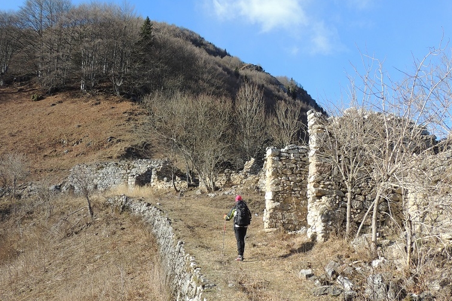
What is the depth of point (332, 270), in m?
6.678
